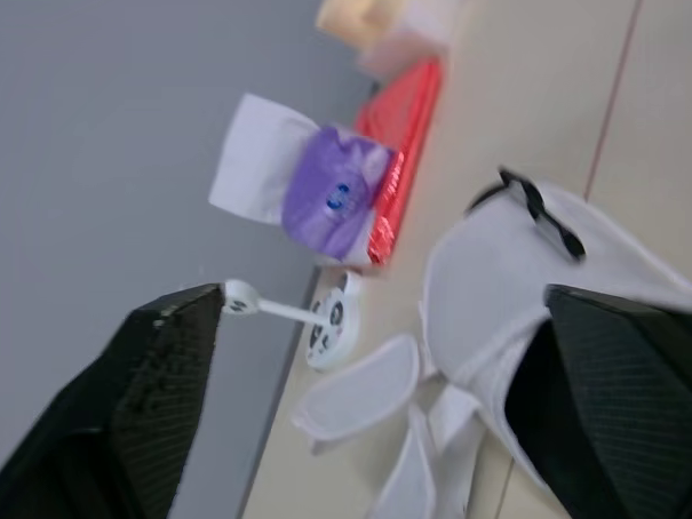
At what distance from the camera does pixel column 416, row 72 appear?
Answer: 0.457 m.
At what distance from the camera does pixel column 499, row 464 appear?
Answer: 0.217 m.
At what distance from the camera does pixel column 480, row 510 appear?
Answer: 0.218 m.
